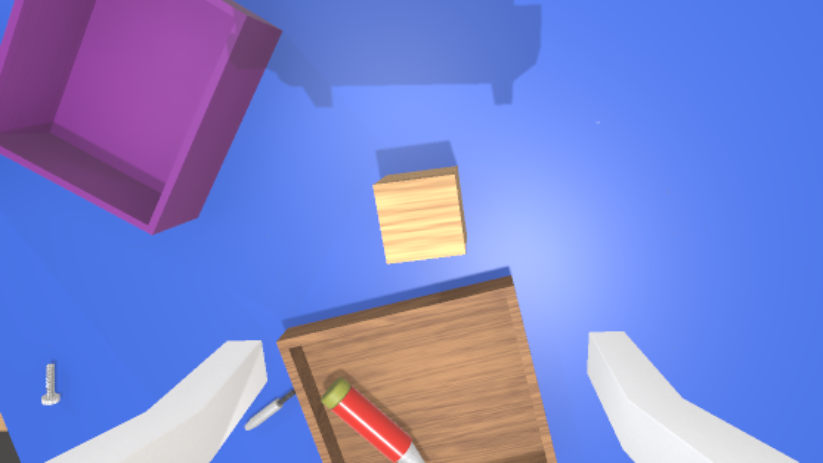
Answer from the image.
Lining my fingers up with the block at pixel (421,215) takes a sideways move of 12 mm left.
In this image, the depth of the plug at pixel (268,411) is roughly 331 mm.
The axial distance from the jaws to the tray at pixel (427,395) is 179 mm.
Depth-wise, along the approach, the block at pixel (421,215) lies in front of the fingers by 142 mm.
